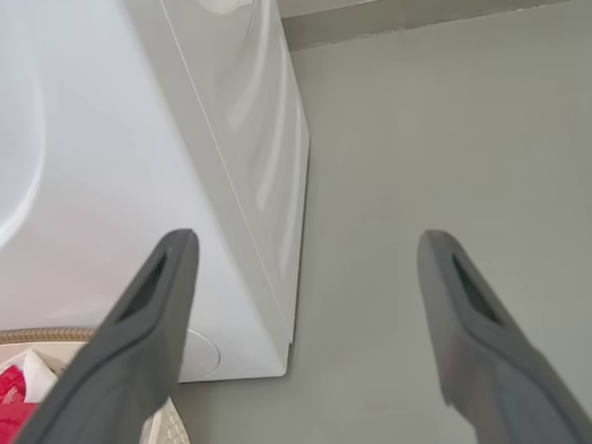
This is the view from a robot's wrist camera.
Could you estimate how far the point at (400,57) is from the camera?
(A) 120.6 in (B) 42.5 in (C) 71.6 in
B
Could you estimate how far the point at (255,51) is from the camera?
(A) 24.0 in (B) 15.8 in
A
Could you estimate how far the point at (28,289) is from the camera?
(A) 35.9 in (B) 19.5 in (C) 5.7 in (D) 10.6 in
B
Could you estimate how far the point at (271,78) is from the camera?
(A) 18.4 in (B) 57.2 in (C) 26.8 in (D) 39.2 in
C
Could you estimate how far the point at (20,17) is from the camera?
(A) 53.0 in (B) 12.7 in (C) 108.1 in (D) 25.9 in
B
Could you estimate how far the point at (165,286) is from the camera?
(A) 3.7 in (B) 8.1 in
A
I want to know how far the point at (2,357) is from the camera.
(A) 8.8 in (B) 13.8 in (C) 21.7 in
C
